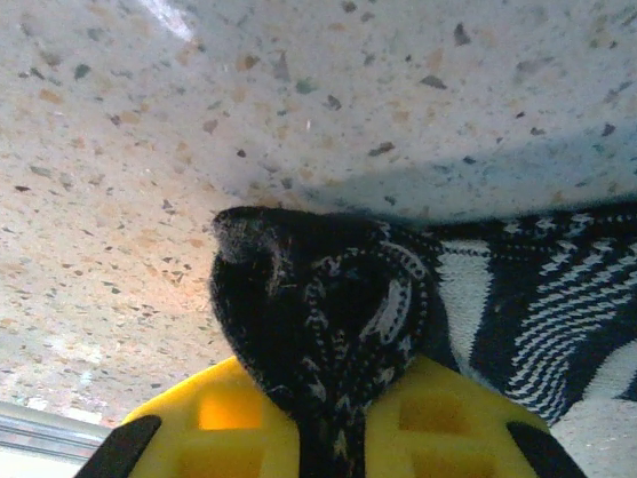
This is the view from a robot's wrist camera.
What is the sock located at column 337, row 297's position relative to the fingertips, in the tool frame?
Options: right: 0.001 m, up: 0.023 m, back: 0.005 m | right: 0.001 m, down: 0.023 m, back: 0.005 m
right: 0.001 m, up: 0.023 m, back: 0.005 m
